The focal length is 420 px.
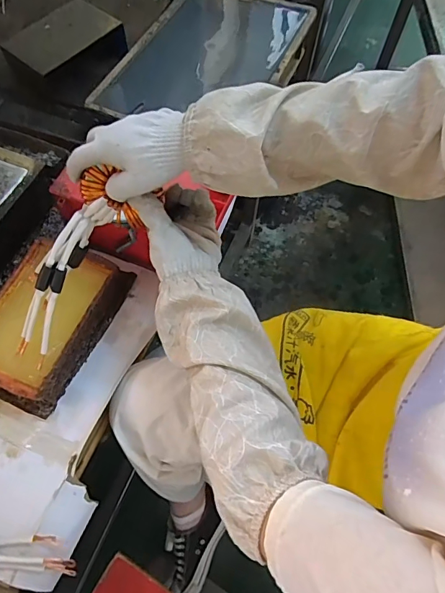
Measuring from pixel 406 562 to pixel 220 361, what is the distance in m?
0.197

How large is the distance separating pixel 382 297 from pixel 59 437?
1.241 m

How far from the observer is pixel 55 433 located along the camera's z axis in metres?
0.521

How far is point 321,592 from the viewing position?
0.811 feet

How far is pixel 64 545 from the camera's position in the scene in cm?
47.3

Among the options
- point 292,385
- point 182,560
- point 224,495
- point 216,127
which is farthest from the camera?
point 182,560

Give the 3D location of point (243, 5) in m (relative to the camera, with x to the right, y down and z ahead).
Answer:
(0.043, -0.624, 0.866)

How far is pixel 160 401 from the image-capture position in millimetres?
489

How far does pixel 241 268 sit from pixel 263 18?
804 mm

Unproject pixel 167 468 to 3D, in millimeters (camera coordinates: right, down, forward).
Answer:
(-69, 208, 512)

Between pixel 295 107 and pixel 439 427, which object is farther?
pixel 295 107

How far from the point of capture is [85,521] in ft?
1.645

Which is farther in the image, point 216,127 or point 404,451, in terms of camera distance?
point 216,127

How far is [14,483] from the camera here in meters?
0.494

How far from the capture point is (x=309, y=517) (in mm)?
278

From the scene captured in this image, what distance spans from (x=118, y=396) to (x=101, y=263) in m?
0.179

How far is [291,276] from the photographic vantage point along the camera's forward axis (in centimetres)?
151.7

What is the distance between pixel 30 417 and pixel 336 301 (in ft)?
3.797

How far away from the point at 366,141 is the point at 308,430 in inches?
11.88

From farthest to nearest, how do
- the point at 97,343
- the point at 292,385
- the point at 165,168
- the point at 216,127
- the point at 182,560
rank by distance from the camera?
the point at 182,560
the point at 97,343
the point at 292,385
the point at 165,168
the point at 216,127

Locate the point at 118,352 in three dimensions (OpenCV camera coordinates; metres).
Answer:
(-0.144, 0.076, 0.566)

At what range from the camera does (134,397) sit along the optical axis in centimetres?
49.7
